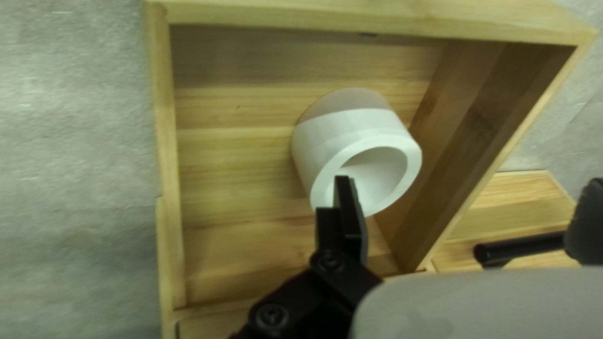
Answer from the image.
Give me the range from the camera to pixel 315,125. 20.6 cm
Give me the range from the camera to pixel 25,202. 22.8 cm
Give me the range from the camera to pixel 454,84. 20.8 cm
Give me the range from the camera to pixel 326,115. 20.4 cm
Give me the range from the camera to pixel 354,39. 19.2 cm
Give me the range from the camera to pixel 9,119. 18.5 cm
